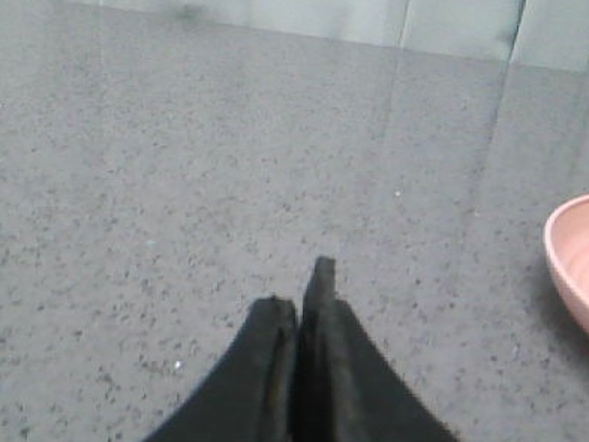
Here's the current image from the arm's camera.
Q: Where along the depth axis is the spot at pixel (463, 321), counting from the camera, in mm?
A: 300 mm
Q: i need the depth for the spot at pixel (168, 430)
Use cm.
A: 7.9 cm
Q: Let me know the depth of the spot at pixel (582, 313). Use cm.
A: 27.7 cm
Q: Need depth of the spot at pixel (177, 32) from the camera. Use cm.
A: 71.2 cm
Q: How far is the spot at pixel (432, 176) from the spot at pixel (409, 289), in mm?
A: 141 mm
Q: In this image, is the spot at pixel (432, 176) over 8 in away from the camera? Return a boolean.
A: true
